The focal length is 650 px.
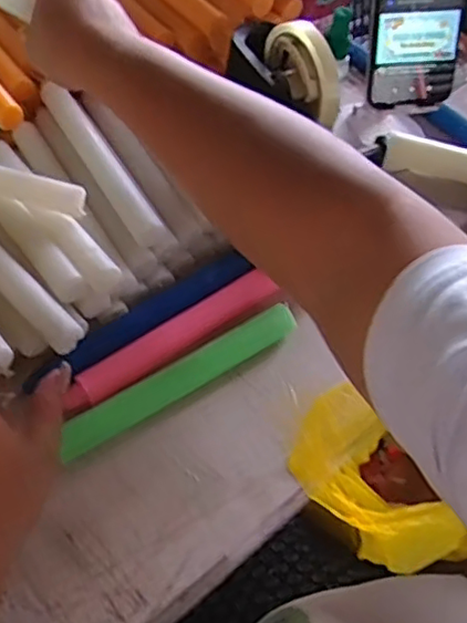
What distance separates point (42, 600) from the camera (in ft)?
1.217

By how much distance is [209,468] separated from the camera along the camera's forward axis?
42.5 centimetres

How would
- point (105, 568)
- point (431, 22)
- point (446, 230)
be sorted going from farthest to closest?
1. point (431, 22)
2. point (105, 568)
3. point (446, 230)

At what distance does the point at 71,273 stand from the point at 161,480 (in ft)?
0.483

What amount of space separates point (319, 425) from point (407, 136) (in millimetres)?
299

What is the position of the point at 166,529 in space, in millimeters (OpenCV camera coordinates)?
(-41, 131, 401)

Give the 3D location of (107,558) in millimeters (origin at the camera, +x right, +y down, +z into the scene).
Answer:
(-74, 145, 389)

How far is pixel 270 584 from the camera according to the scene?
53.9 centimetres

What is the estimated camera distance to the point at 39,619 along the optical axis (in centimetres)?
36.5

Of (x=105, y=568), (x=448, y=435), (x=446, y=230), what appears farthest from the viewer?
(x=105, y=568)

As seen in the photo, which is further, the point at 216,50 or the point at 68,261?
the point at 216,50

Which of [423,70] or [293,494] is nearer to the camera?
[293,494]

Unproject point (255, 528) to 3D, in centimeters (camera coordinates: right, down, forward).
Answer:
(1.3, 13.4, 41.3)

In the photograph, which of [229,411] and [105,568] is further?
[229,411]

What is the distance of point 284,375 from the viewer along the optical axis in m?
0.468

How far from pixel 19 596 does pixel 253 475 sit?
0.507ft

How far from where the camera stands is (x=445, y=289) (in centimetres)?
28.7

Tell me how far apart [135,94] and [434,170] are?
0.312 metres

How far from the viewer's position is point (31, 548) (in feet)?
1.260

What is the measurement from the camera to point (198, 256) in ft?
1.644

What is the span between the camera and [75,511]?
0.399m

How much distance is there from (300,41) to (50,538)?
37.9 centimetres

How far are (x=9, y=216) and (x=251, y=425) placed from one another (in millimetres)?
232
